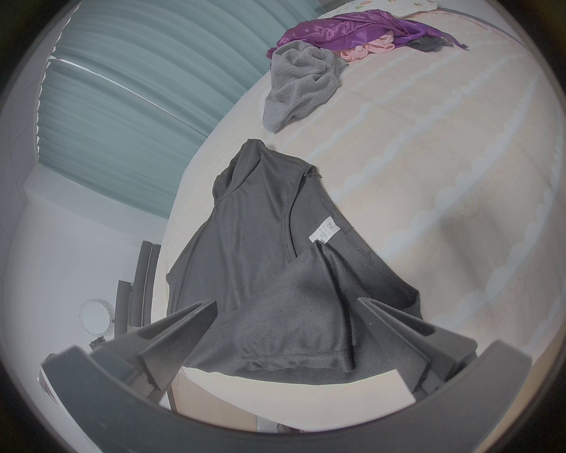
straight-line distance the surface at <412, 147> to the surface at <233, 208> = 29.6 cm
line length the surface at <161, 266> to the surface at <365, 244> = 94.2 cm
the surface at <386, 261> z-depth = 11.2 cm
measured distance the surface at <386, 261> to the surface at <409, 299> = 3.6 cm
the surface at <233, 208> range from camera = 29.5 cm
